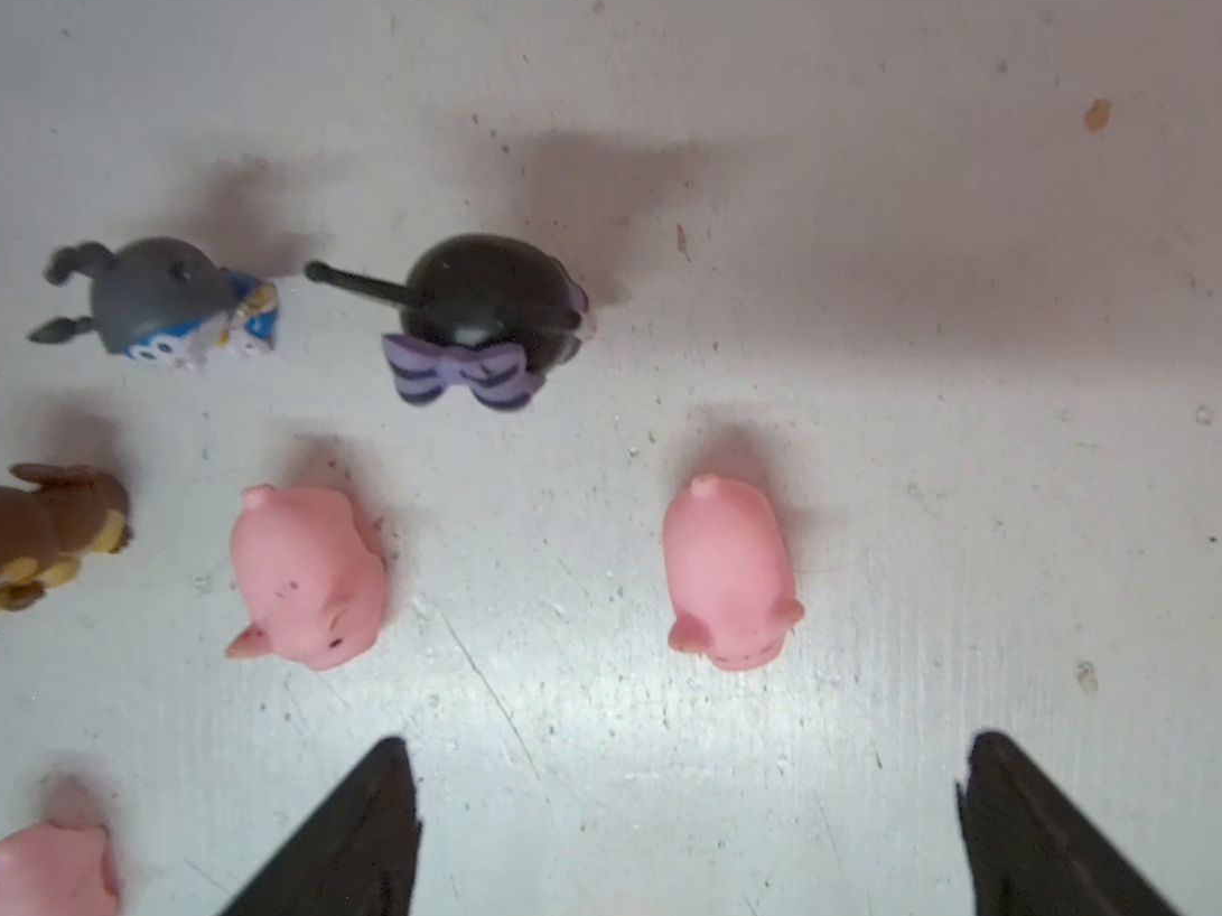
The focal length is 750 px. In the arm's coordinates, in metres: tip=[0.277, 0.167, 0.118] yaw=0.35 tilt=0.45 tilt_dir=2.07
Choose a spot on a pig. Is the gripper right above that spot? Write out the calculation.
Pig: pixel (728, 577)
Spot straight below the gripper: (714, 564)
Offset right in the image ≈ 0.003 m
Offset up in the image ≈ -0.003 m
Image right, in the arm's axes = (cos(yaw), sin(yaw)) = (cos(0.35), sin(0.35)) = (0.939, 0.343)
Image up, in the arm's axes = (-sin(yaw), cos(yaw)) = (-0.343, 0.939)
Move = offset right × image right + offset up × image up = 0.003 × (0.939, 0.343) + (-0.003) × (-0.343, 0.939) = (0.004, -0.002) m
Goal = tip + move = (0.277, 0.167) + (0.004, -0.002) = (0.281, 0.165) m
Distance to move = √(0.004² + (-0.002)²) = 0.004 m
Lined up (within 0.02 m)? 0.004 < 0.02, so yes
